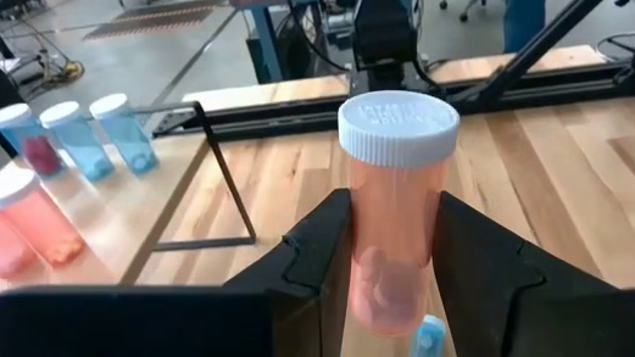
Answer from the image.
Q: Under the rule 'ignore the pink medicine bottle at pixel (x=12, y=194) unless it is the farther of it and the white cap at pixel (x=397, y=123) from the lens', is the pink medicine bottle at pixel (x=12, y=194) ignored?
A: No.
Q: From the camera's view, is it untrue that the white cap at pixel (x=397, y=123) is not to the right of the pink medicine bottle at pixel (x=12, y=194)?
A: Yes.
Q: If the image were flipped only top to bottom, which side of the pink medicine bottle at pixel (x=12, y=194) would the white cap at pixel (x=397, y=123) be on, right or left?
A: Right.
